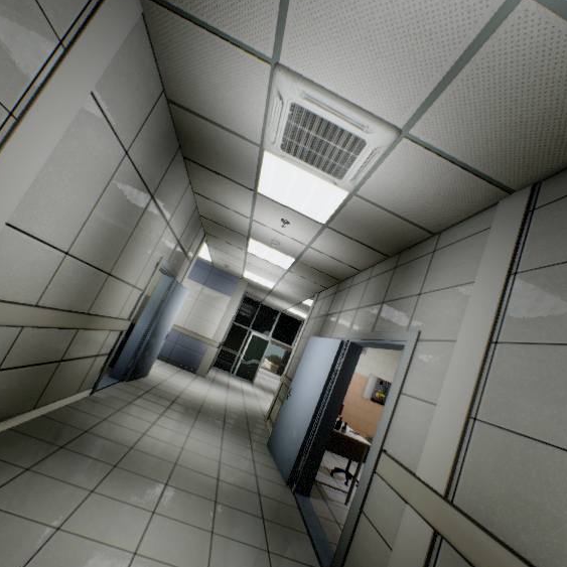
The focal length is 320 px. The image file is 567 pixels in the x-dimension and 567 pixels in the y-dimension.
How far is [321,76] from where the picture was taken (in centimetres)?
216

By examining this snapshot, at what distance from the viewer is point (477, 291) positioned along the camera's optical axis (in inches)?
89.9

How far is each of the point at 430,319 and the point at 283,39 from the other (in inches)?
92.6

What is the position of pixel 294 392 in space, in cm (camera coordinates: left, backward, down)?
(-19, -535, 183)

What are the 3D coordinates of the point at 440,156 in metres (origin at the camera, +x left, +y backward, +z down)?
(-1.16, -2.36, -0.93)

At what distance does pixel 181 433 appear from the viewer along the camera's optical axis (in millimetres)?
4524

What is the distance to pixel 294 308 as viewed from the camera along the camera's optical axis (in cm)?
1195

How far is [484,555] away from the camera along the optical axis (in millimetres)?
1406

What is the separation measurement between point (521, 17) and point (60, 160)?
2.67 meters

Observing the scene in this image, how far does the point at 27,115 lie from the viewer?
1.80 meters

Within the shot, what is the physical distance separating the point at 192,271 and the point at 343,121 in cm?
877

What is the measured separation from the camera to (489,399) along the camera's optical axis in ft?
5.96

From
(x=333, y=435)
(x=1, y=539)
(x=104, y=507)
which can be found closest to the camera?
(x=1, y=539)

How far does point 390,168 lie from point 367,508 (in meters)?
2.75

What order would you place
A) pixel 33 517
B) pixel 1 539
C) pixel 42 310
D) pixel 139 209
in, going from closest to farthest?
pixel 1 539 → pixel 33 517 → pixel 42 310 → pixel 139 209

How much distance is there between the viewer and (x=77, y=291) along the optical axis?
10.2ft

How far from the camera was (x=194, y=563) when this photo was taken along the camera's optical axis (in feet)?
7.19

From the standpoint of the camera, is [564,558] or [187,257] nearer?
[564,558]

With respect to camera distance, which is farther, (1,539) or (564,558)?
(1,539)

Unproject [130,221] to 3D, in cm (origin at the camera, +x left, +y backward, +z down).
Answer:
(163, -354, -66)

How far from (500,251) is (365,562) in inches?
95.1

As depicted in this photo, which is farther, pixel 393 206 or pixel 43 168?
pixel 393 206

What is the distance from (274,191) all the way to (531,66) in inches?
108
